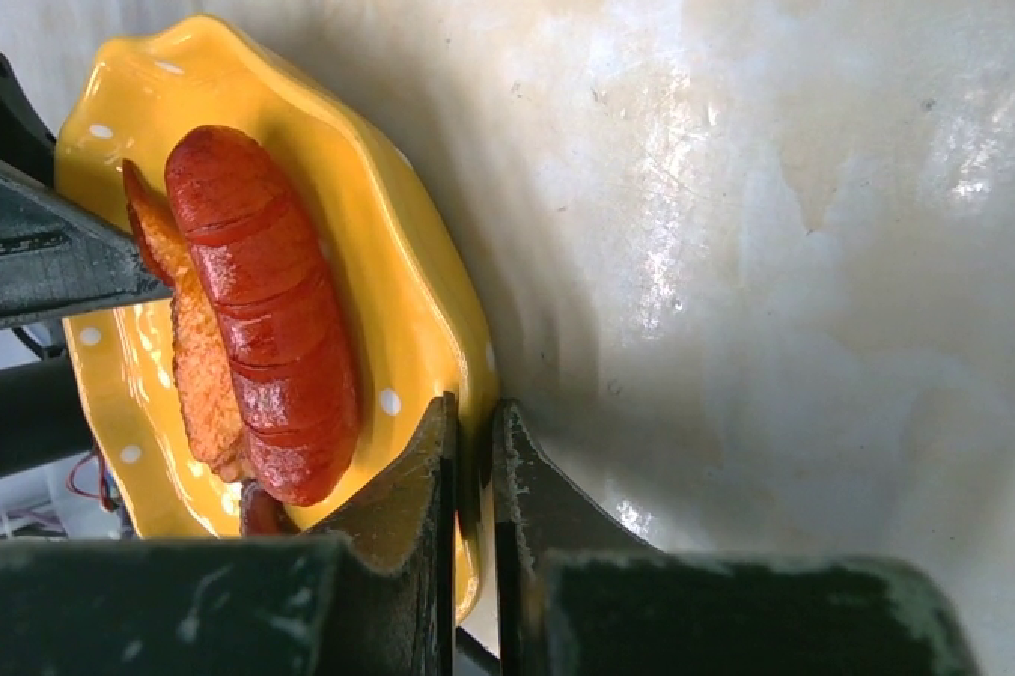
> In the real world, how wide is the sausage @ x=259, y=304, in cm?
3 centimetres.
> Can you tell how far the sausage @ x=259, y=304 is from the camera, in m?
0.14 metres.
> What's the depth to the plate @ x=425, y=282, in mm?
127 millimetres.
